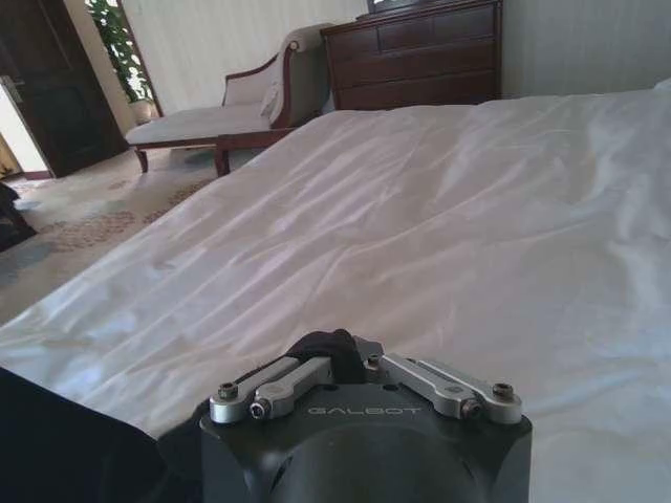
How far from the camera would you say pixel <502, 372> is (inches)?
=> Estimated at 16.4 in.
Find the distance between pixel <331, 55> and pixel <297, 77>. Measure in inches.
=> Roughly 11.2 in.
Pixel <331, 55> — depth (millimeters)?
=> Roughly 2852 mm.
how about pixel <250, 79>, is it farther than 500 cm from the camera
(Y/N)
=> N
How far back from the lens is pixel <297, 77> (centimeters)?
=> Somewhere near 285.9 cm.
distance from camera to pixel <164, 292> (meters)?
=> About 0.651 m from the camera.
